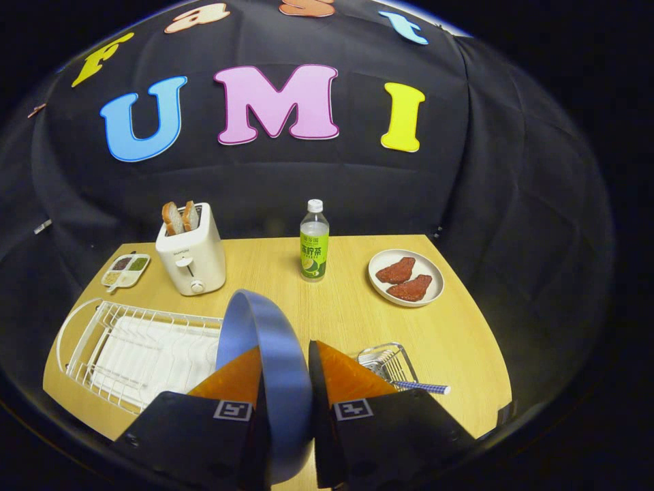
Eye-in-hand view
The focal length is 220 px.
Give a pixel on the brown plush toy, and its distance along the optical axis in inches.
No brown plush toy in view, so I can't say.
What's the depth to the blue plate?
Approx. 3.8 in
